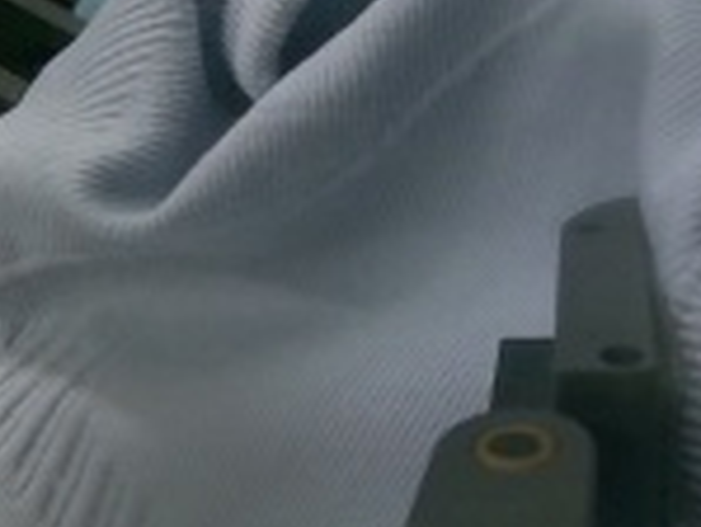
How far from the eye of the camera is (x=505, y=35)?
0.11 m

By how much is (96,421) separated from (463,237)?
0.149 ft

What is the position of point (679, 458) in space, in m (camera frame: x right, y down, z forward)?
(0.026, 0.016, 0.079)

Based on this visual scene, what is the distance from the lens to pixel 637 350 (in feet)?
0.25

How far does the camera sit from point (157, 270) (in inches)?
5.09

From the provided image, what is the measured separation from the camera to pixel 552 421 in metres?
0.07

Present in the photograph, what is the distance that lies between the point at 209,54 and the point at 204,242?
1.17 inches

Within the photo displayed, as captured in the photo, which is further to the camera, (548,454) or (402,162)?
(402,162)

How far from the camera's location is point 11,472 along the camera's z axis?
0.12 m

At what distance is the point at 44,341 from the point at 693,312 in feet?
0.26

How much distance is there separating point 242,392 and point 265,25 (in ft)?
0.14

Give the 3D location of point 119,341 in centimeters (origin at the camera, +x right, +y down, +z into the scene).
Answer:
(-2.6, 0.9, 13.0)

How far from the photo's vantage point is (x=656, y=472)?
0.241 feet

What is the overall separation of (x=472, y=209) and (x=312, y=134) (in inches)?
0.79

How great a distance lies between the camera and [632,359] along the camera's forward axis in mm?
76

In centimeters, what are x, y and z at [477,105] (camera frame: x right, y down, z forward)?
(1.4, -1.8, 11.4)

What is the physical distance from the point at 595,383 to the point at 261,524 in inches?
2.32

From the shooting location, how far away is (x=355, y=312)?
12.5 cm

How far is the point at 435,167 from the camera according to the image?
119mm
